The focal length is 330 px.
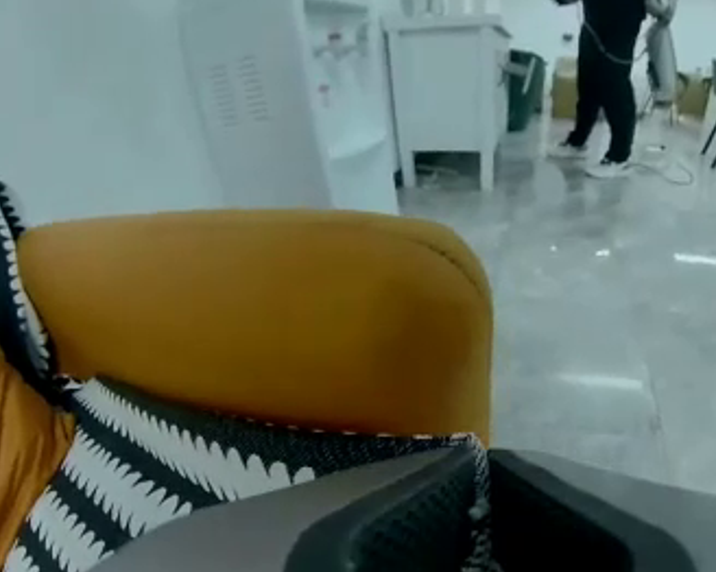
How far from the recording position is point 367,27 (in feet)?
2.141

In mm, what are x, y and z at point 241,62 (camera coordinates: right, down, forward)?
(-239, -402, 572)

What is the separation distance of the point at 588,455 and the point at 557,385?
0.171m

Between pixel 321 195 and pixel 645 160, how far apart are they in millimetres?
2194

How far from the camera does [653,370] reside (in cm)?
52.5

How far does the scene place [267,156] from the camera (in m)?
0.670

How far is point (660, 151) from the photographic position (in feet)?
5.393

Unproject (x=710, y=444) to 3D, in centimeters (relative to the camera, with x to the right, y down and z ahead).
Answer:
(64.4, 32.4, 35.2)

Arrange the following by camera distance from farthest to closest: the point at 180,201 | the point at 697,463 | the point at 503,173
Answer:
the point at 503,173, the point at 180,201, the point at 697,463

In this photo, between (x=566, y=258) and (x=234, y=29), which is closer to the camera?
(x=234, y=29)

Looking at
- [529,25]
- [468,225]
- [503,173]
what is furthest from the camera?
[529,25]

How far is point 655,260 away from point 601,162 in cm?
107.8

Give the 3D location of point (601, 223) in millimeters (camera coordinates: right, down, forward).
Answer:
(943, -264, 1052)

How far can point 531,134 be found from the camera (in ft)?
7.593

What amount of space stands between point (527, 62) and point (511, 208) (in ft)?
4.544

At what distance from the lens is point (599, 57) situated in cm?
123.7

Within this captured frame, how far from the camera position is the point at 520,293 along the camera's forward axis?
2.812 feet

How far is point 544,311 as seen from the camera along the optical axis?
30.56 inches

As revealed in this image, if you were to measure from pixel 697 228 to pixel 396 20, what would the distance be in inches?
63.37

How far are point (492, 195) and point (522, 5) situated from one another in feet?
12.789

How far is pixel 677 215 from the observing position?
97.6 centimetres

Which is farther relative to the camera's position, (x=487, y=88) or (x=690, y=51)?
(x=690, y=51)

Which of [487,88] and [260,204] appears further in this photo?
[487,88]
